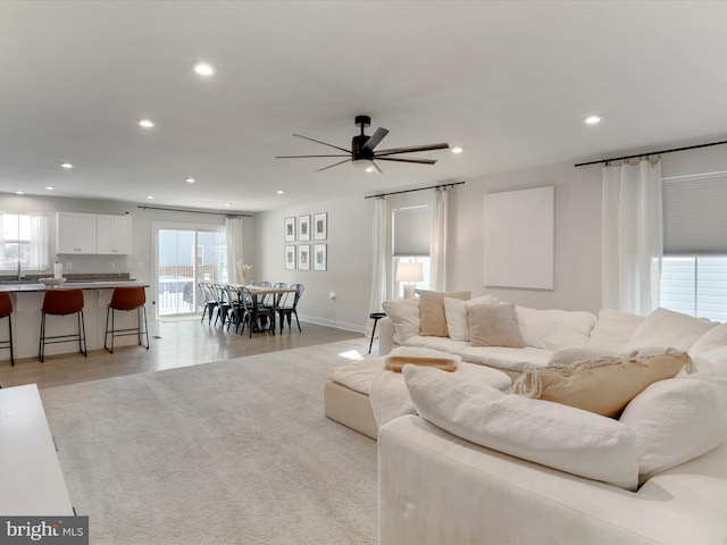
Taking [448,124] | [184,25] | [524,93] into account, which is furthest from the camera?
[448,124]

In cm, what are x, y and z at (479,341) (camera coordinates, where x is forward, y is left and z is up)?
(418, -117, -69)

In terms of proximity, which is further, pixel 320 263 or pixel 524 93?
pixel 320 263

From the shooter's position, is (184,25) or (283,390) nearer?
(184,25)

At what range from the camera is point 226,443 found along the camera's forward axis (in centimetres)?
293

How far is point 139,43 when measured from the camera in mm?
2363

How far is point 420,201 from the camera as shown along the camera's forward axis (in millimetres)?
6781

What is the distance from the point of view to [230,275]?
1014 cm

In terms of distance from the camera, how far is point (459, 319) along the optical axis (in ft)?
14.9

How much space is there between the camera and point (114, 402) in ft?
12.2

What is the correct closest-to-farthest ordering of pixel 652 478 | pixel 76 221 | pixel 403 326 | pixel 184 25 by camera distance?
pixel 652 478 → pixel 184 25 → pixel 403 326 → pixel 76 221

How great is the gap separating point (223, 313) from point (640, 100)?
7185 mm

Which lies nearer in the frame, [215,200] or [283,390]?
[283,390]

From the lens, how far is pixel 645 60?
2.56 meters

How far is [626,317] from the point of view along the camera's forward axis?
379cm

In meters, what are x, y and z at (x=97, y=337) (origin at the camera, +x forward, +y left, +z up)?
(5.98, 3.83, -0.94)

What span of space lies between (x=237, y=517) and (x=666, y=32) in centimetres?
339

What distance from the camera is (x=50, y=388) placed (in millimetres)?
4098

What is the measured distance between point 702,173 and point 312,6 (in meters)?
4.23

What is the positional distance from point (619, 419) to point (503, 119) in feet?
9.63

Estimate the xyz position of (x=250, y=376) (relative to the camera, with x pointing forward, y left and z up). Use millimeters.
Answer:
(4586, 1247, -1147)

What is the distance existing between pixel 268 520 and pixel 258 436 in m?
1.02

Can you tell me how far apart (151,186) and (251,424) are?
5.21 m
